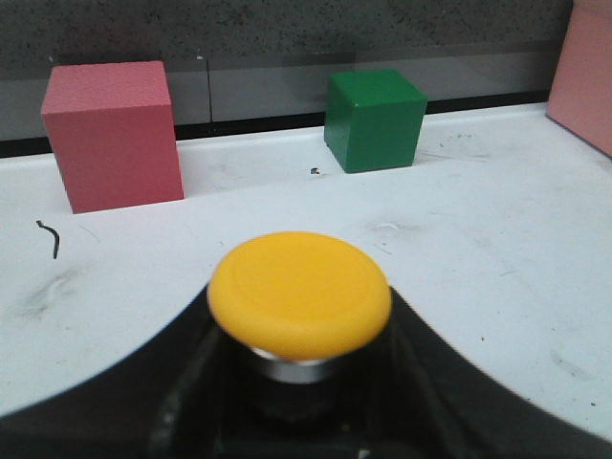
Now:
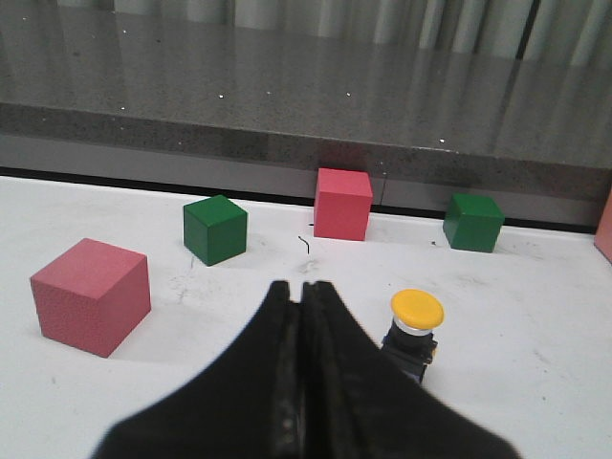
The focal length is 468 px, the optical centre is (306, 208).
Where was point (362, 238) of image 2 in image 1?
[179, 193]
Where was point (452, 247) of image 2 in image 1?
[348, 170]
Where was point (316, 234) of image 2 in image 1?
[75, 208]
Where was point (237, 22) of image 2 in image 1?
out of view
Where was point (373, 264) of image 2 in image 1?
[204, 244]
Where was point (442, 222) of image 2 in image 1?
[322, 130]
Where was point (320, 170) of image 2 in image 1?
[54, 71]
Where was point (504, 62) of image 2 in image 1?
out of view
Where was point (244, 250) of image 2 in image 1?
out of view
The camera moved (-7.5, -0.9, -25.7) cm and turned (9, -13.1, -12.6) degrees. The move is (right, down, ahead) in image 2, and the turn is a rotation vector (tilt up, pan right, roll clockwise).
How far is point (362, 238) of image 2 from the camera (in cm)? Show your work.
Match in image 1: (179, 193)
Lens distortion: small
Without the rotation = (179, 193) rotated by (-9, 13.1, 12.6) degrees = (286, 251)
Parallax in x = 286 - 362 = -76 px
Pixels from centre = 286 - 306 = -20 px
Depth = (focal length * move right - pixels from centre * move ahead) / parallax = (468 * (-7.5) - (-20) * (-25.7)) / (-76) = (-3510 - 514) / (-76) = -4024 / (-76) = 52.9 cm
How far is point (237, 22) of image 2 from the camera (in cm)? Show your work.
Match in image 1: out of view, so can't triangulate
Depth ~ 109.9 cm
